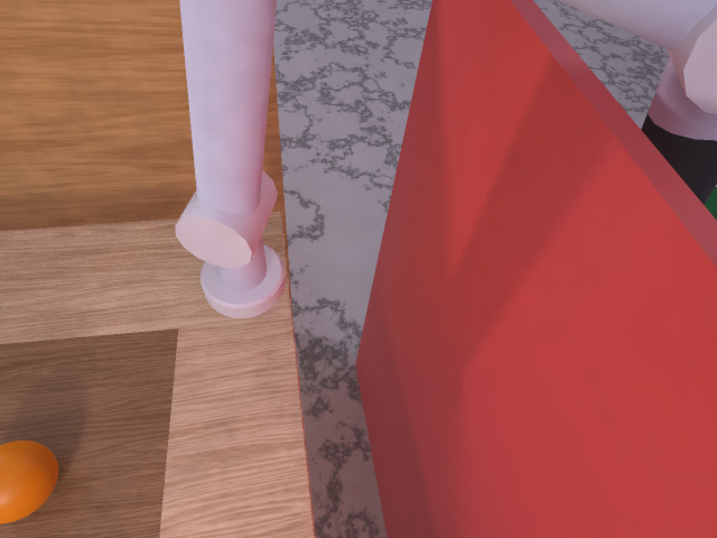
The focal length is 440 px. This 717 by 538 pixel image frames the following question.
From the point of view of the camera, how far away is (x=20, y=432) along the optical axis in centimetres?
49.2

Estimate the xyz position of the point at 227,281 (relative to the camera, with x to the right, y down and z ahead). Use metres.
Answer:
(-0.169, 0.017, 0.566)

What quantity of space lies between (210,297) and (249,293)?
0.051 metres

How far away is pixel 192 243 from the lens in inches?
19.11

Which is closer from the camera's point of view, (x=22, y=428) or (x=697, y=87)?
(x=697, y=87)

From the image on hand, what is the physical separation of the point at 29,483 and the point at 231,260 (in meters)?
0.284

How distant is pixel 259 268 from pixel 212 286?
0.237 ft

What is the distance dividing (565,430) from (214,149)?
365 millimetres

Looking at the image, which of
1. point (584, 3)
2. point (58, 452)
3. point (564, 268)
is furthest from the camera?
point (58, 452)

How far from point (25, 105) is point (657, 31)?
2.494 feet

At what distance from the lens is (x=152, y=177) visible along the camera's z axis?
0.773 m

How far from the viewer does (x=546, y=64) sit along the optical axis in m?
0.307

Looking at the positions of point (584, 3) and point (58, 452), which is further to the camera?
point (58, 452)

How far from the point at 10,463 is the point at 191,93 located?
0.386 m

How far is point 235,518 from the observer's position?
18.23 inches

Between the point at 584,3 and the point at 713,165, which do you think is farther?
the point at 713,165

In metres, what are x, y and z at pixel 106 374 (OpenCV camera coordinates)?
(-0.310, 0.130, 0.537)

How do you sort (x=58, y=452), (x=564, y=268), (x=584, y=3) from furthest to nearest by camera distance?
1. (x=58, y=452)
2. (x=564, y=268)
3. (x=584, y=3)

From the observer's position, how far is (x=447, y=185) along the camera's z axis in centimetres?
50.2

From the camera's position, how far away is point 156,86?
639 millimetres

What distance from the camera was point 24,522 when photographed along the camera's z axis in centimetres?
44.4

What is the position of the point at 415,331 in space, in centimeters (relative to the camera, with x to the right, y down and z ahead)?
(8.9, 9.8, 68.5)

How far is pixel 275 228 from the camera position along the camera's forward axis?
694 mm
